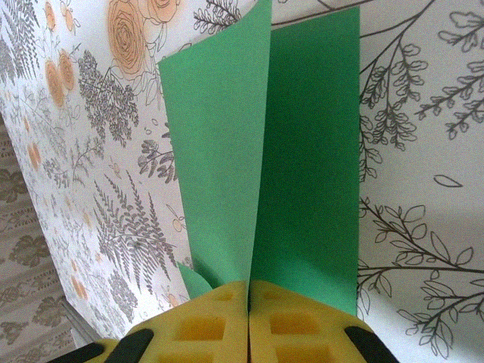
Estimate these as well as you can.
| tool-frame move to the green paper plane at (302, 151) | Right by 0.7 inches, then up by 1.6 inches, then forward by 0.7 inches. |
